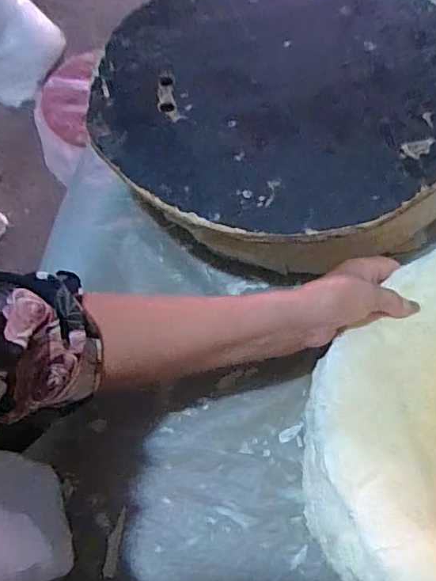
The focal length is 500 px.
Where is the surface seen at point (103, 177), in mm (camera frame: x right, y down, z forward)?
(-131, -133, 599)

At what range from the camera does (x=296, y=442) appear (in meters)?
0.457

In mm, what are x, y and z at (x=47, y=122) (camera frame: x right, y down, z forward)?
(-385, -386, 1185)

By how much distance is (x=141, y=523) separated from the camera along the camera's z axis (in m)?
0.445

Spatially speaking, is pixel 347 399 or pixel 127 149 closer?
pixel 347 399

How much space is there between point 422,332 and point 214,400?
20.7 cm

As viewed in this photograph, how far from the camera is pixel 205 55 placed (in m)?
0.560

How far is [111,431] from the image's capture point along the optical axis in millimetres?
486

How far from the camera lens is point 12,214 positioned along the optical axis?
5.466 feet

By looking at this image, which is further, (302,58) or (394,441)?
(302,58)

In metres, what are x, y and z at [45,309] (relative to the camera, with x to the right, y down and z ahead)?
(-0.114, 0.013, 0.352)

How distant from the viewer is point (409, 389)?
0.410 metres

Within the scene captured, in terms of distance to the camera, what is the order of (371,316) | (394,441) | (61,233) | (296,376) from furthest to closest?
1. (61,233)
2. (296,376)
3. (371,316)
4. (394,441)

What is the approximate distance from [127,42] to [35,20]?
147.7 centimetres

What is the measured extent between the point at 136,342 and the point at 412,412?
232mm

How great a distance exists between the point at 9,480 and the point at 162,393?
0.544 ft

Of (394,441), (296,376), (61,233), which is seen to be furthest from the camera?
(61,233)

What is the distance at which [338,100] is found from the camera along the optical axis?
499mm

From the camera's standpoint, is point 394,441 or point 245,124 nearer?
point 394,441

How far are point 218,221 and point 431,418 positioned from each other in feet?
0.825

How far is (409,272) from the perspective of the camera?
45.3cm

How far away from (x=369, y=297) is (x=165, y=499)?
252 mm

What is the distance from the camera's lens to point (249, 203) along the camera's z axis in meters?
0.459
